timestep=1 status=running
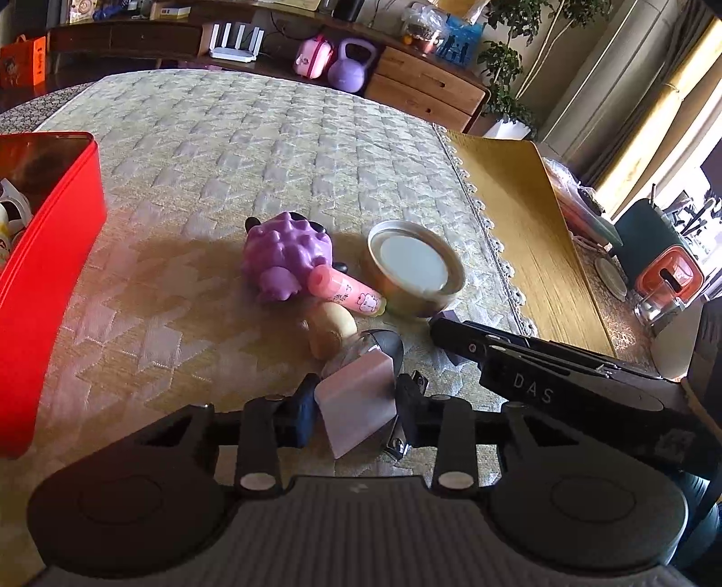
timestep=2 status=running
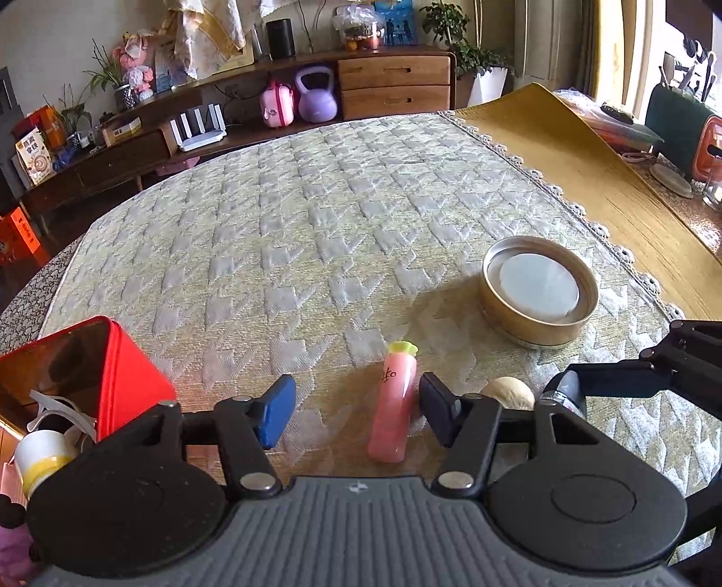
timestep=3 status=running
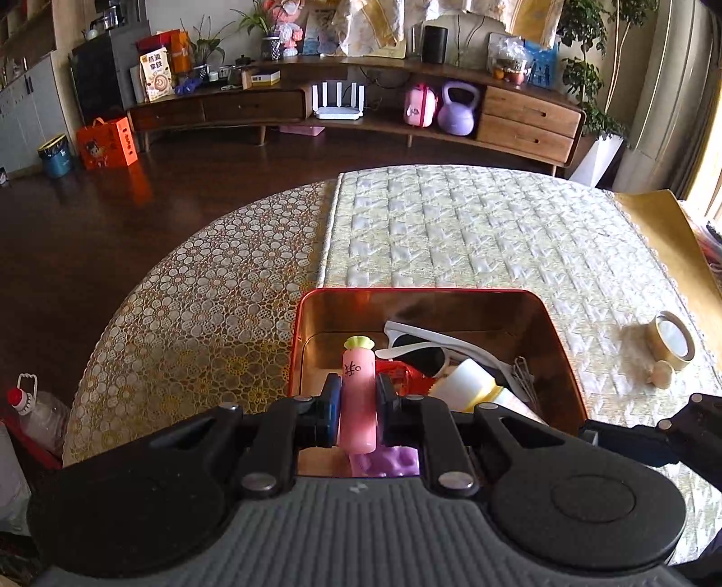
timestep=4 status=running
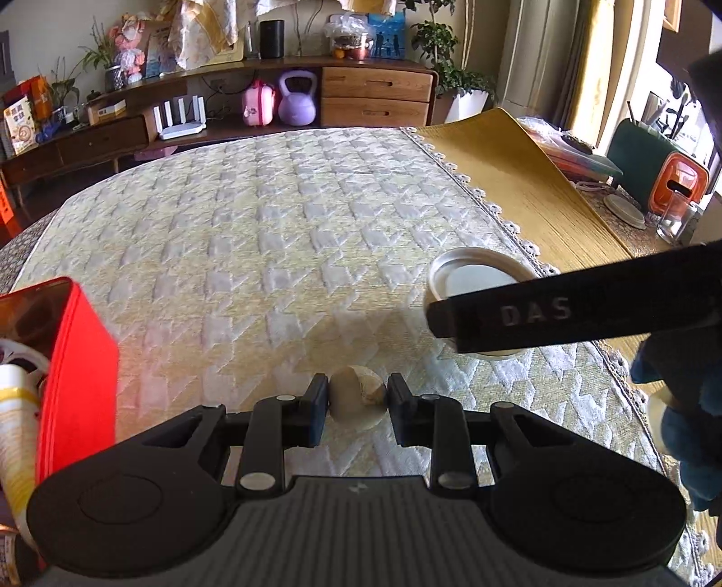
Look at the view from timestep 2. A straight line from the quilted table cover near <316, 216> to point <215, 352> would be 14.1 cm long.
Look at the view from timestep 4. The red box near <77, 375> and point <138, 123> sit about 163.1 cm from each other.
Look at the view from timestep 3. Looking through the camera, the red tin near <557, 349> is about 20.5 cm away.
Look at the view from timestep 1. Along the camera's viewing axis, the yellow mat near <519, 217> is 40.7 cm out.
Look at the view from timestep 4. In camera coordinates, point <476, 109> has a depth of 140.4 cm.
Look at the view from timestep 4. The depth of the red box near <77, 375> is 12.2 cm.
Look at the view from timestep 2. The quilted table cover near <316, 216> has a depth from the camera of 27.5 cm.
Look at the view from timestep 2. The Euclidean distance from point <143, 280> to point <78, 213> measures 199.2 cm.
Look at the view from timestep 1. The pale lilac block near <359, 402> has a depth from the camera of 13.1 cm.
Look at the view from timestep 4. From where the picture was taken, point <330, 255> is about 25.9 cm away.
